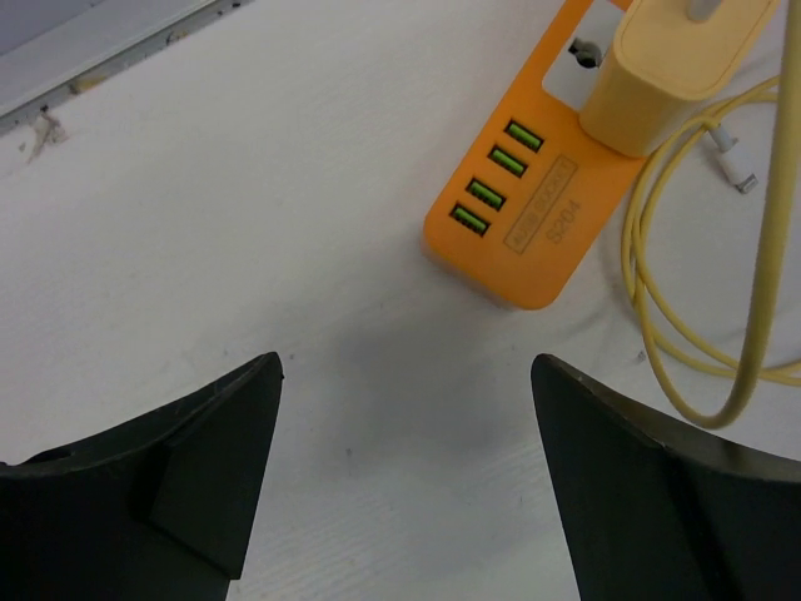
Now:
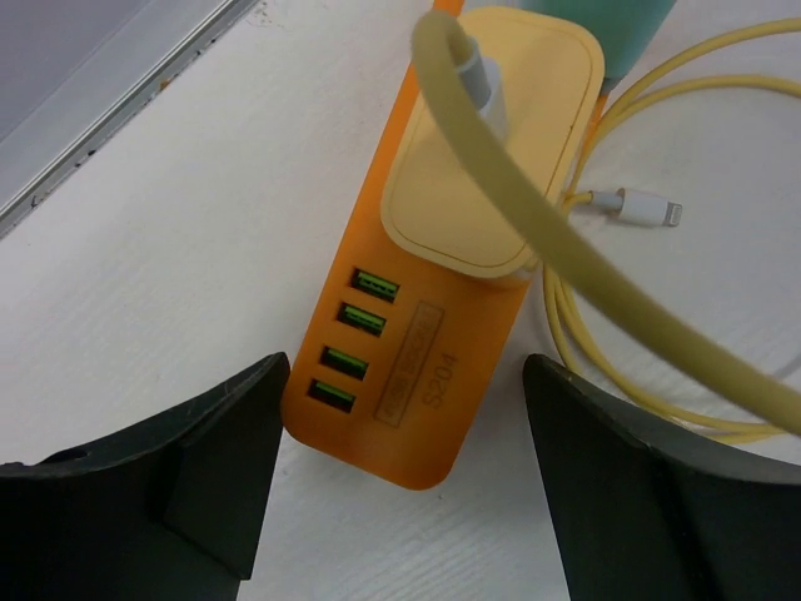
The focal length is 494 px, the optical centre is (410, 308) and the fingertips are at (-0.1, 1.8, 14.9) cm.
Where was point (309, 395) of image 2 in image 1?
[451, 215]
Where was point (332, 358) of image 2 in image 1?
[476, 189]
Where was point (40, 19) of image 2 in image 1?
out of view
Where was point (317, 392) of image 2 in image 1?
[457, 215]
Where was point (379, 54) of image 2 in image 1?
out of view
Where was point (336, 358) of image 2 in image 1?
[479, 190]
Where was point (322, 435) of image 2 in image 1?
[456, 251]
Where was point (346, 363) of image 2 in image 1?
[487, 196]
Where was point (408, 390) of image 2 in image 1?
[536, 225]
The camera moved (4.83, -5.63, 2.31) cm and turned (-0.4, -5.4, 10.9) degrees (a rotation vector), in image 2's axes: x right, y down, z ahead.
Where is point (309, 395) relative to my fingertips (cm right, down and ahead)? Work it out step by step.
Same point in image 1: (451, 215)
Lens distortion: small
Corrected for the turn = (451, 215) rotated by (0.4, 5.4, -10.9) degrees = (479, 200)
Shift in y = 200 - 395 = -195 px
Pixels from centre = 200 - 308 = -108 px
Depth = (focal length * move down - pixels from centre * move ahead) / shift = (494 * (-5.63) - (-108) * 2.31) / (-195) = (-2781.22 - (-249.48)) / (-195) = -2531.74 / (-195) = 13.0 cm
Right of the camera = (x - centre x) * depth / focal length = (309 - 410) * 13.0 / 494 = -2.7 cm
Down from the camera = (y - centre y) * depth / focal length = (395 - 308) * 13.0 / 494 = 2.3 cm
Offset = (right, down, depth) - fingertips = (-2.7, 2.3, 13.0) - (-0.1, 1.8, 14.9) = (-2.6, 0.5, -1.9) cm
Between the fingers? maybe
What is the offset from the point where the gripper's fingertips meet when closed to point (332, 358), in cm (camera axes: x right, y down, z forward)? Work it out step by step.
Same point in image 1: (476, 189)
Lens distortion: small
Corrected for the turn = (476, 189) rotated by (0.4, 5.4, -10.9) degrees = (499, 169)
Shift in y = 169 - 358 = -189 px
Pixels from centre = 169 - 308 = -139 px
Depth = (focal length * move down - pixels from centre * move ahead) / shift = (494 * (-5.63) - (-139) * 2.31) / (-189) = (-2781.22 - (-321.09)) / (-189) = -2460.13 / (-189) = 13.0 cm
Right of the camera = (x - centre x) * depth / focal length = (332 - 410) * 13.0 / 494 = -2.1 cm
Down from the camera = (y - centre y) * depth / focal length = (358 - 308) * 13.0 / 494 = 1.3 cm
Offset = (right, down, depth) - fingertips = (-2.1, 1.3, 13.0) - (-0.1, 1.8, 14.9) = (-2.0, -0.5, -1.9) cm
Between the fingers? maybe
